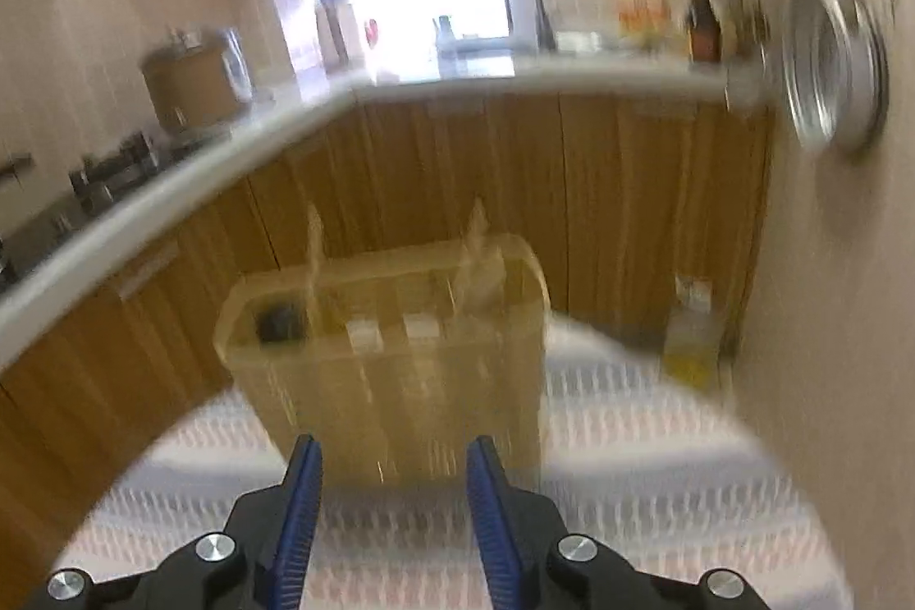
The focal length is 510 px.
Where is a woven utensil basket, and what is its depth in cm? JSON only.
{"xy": [415, 351], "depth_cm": 26.7}
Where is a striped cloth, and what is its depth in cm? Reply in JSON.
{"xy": [647, 470], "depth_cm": 32.6}
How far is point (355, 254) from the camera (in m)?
1.33
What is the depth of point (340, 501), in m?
0.36
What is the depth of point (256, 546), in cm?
8.2
